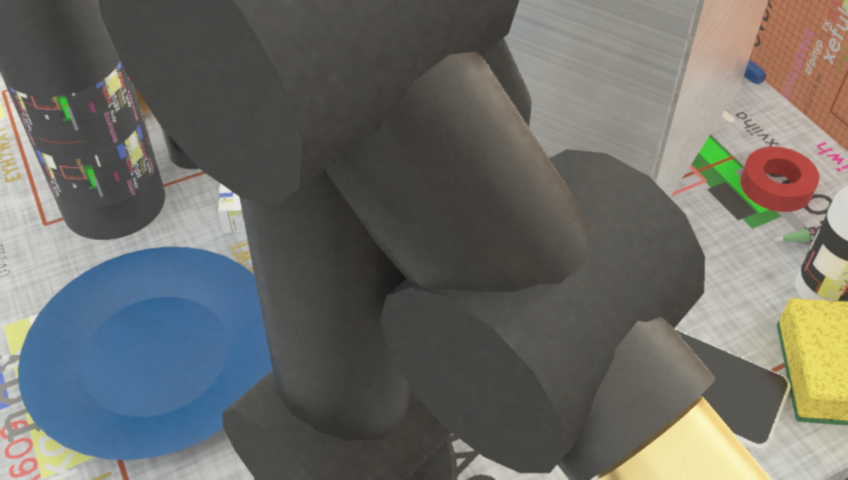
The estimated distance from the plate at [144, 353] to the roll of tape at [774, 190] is 53cm.
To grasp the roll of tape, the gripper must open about 6cm.
